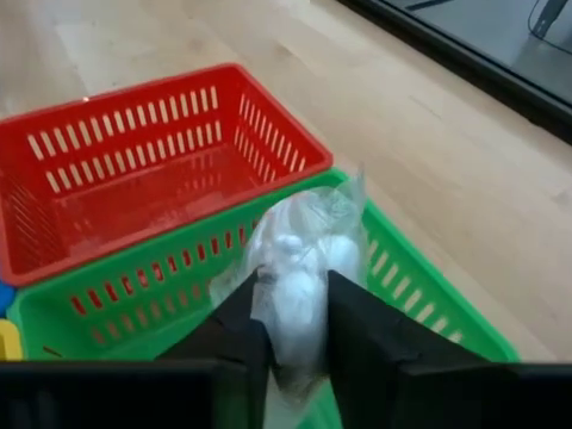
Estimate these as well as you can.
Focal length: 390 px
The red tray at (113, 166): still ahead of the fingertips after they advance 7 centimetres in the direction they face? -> yes
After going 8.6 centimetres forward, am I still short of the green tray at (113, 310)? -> no
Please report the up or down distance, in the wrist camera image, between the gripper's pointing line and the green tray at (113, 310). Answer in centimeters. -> 4.4 centimetres down
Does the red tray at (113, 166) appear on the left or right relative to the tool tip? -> left
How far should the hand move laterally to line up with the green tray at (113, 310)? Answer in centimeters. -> 7.4 centimetres left
